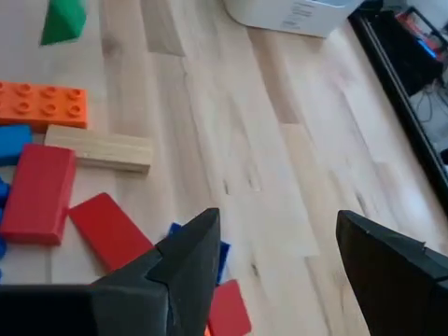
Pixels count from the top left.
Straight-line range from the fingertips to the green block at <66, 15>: 19.9 centimeters.
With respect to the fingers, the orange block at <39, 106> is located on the left.
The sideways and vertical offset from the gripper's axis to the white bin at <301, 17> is 5.4 centimeters right and 10.6 centimeters up.
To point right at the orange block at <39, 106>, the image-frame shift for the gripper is up.
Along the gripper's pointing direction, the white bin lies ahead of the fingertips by 36.0 centimeters.
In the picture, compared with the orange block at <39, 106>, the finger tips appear lower.
